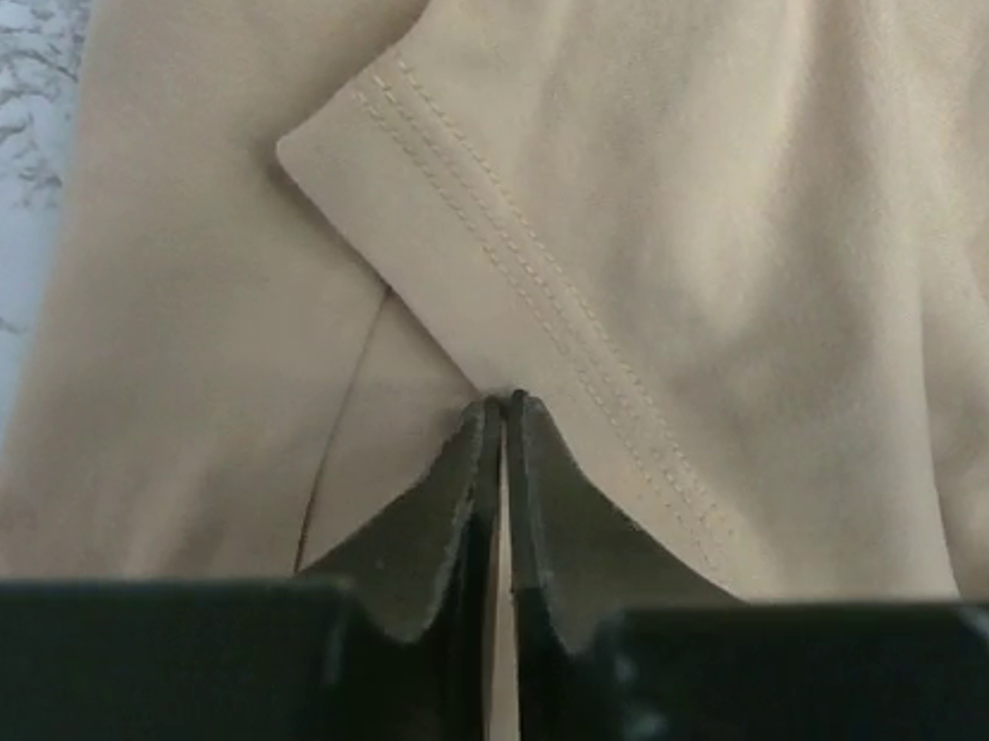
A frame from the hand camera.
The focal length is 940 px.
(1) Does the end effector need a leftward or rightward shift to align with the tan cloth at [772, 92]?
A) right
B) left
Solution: A
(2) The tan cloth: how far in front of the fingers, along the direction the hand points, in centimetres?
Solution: 2.4 cm
